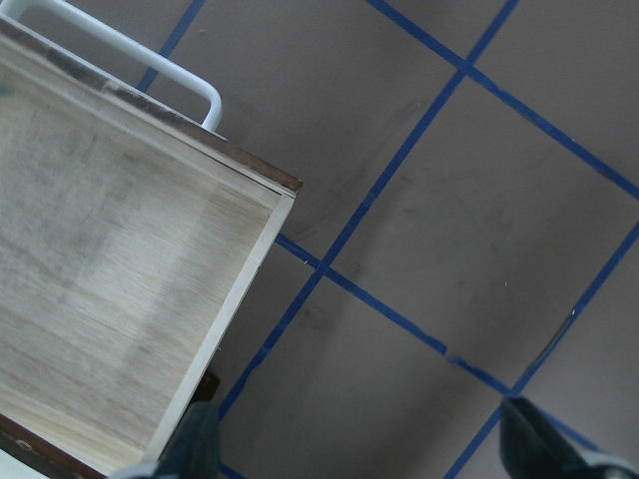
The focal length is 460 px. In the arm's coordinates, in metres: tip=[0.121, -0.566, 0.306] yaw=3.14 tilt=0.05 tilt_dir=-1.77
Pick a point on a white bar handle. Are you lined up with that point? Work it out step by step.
White bar handle: at (154, 59)
Going straight down, the gripper lands at: (333, 283)
Gap right in the image ~ -0.124 m
Gap up in the image ~ 0.180 m
Image right, in the arm's axes = (cos(yaw), sin(yaw)) = (cos(3.14), sin(3.14)) = (-1.000, 0.002)
Image up, in the arm's axes = (-sin(yaw), cos(yaw)) = (-0.002, -1.000)
Move = gap right * image right + gap up * image up = -0.124 * (-1.000, 0.002) + 0.180 * (-0.002, -1.000) = (0.124, -0.180) m
Target = tip + move = (0.121, -0.566) + (0.124, -0.180) = (0.245, -0.746) m
Length of the move = sqrt(0.124**2 + (-0.180)**2) = 0.219 m
Lined up (within 0.02 m)? 0.219 >= 0.02, so no
